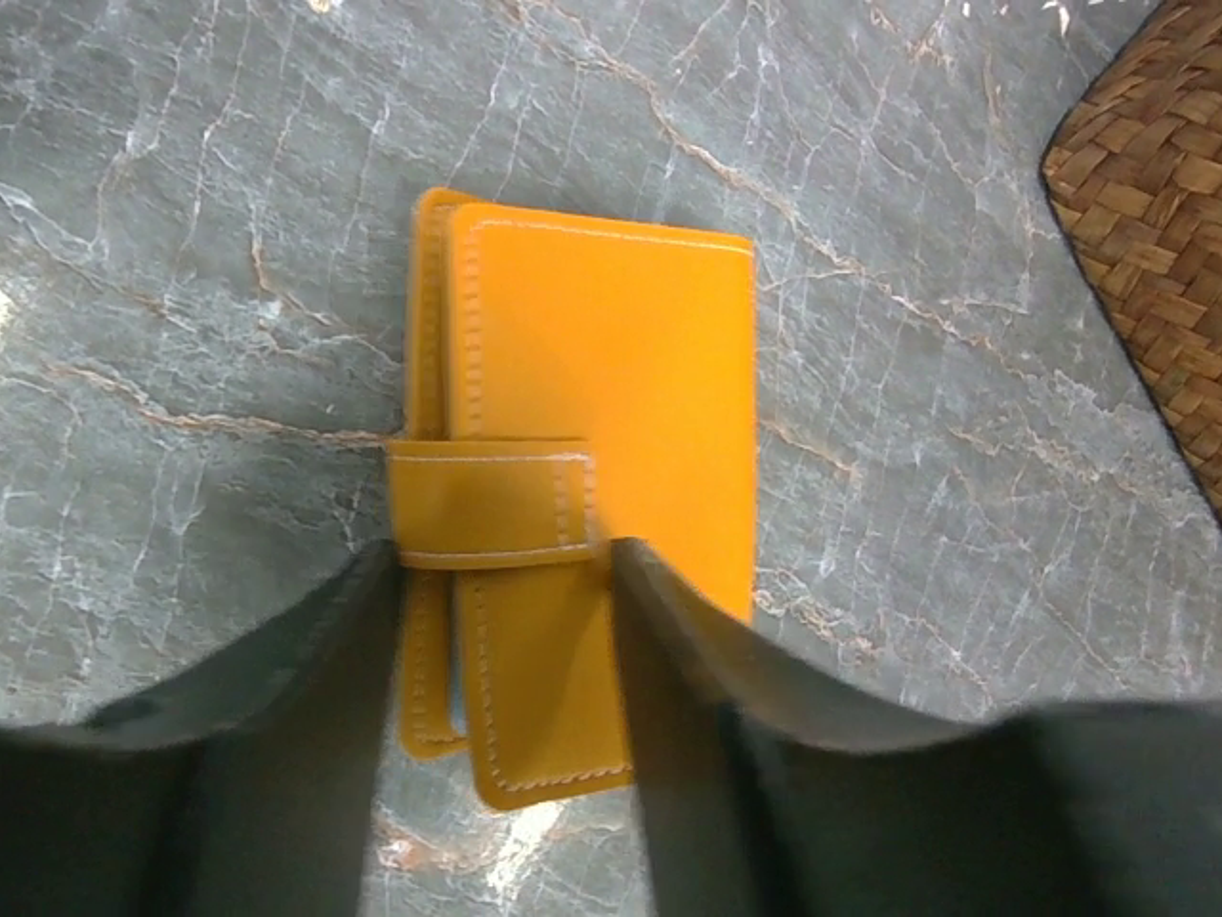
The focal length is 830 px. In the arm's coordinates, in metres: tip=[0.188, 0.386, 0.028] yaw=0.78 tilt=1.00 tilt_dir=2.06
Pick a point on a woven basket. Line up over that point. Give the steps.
Woven basket: pixel (1186, 151)
Spot straight below the gripper: (505, 556)
Gap right in the image ≈ 0.175 m
Gap up in the image ≈ 0.097 m
Image right, in the arm's axes = (cos(yaw), sin(yaw)) = (cos(0.78), sin(0.78)) = (0.711, 0.703)
Image up, in the arm's axes = (-sin(yaw), cos(yaw)) = (-0.703, 0.711)
Move = gap right × image right + gap up × image up = 0.175 × (0.711, 0.703) + 0.097 × (-0.703, 0.711) = (0.056, 0.192) m
Goal = tip + move = (0.188, 0.386) + (0.056, 0.192) = (0.244, 0.578) m
Length of the move = √(0.056² + 0.192²) = 0.200 m
Lined up before the move (within 0.02 m)? 0.200 ≥ 0.02, so no
